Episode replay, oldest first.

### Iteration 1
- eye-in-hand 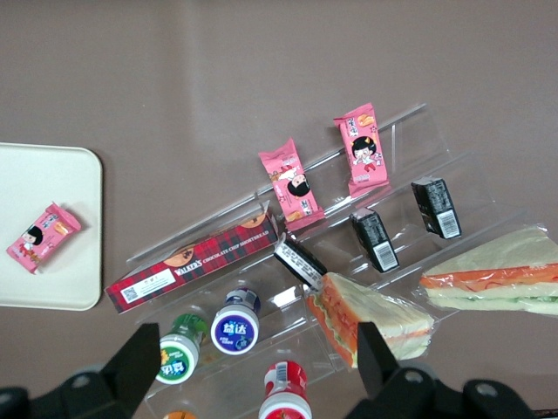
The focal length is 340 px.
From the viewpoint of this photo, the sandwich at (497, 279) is 334 mm away.
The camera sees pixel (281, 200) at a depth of 472 mm.
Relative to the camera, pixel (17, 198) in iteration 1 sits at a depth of 536 mm.
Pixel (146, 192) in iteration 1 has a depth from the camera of 538 mm.

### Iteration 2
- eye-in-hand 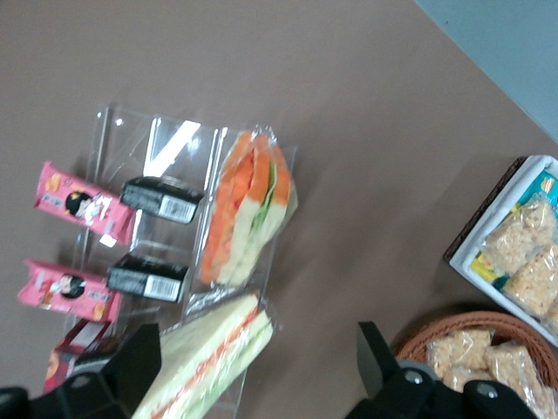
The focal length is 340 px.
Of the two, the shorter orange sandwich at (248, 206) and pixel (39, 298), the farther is pixel (39, 298).
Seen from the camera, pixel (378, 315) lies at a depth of 529 mm.
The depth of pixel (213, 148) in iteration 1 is 531 mm.
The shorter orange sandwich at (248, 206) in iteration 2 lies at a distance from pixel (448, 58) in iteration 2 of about 423 mm.

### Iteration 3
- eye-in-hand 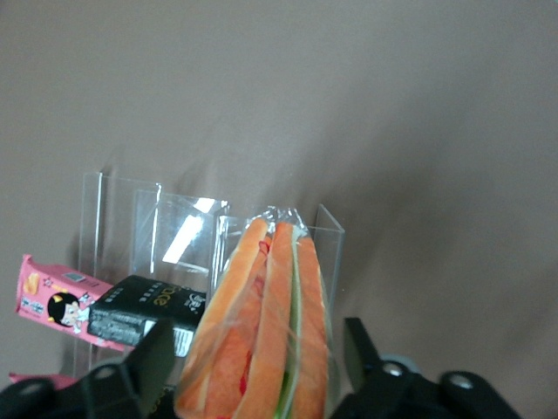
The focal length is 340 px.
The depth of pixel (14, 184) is 365 mm.

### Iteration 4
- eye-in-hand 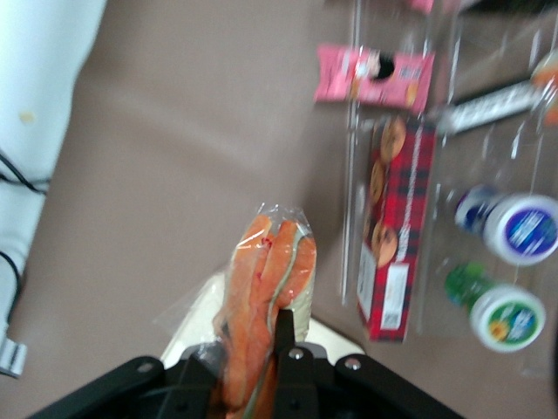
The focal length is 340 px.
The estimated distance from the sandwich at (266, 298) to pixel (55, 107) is 457 mm.
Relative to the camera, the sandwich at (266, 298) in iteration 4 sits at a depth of 151 mm.
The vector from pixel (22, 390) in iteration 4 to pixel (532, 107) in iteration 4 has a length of 795 mm.
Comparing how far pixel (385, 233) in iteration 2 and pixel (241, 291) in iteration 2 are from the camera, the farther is pixel (385, 233) in iteration 2.
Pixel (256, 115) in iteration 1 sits 526 mm from the camera.
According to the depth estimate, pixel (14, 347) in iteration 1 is 561 mm from the camera.
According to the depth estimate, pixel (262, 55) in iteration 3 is 335 mm from the camera.
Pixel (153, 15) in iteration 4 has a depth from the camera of 414 mm.
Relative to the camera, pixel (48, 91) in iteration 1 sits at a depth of 523 mm.
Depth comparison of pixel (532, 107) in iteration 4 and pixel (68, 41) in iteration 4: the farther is pixel (68, 41) in iteration 4.
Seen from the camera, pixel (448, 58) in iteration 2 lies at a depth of 482 mm.
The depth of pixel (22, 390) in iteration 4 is 553 mm.
